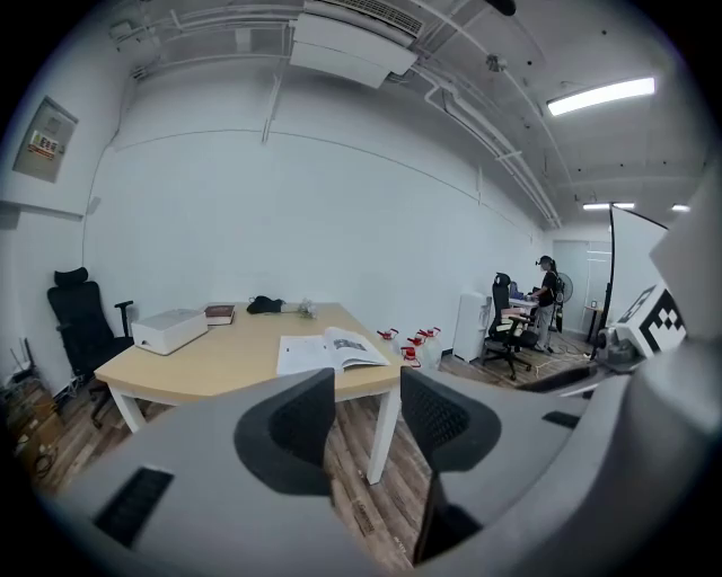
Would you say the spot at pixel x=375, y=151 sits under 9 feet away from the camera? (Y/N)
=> Y
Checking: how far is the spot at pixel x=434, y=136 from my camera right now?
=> 5.3 feet
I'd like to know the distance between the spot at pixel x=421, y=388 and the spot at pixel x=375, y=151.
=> 6.0 feet
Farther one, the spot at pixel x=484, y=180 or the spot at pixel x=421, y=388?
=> the spot at pixel x=484, y=180
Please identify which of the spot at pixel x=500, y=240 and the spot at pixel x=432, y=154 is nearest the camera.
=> the spot at pixel x=432, y=154
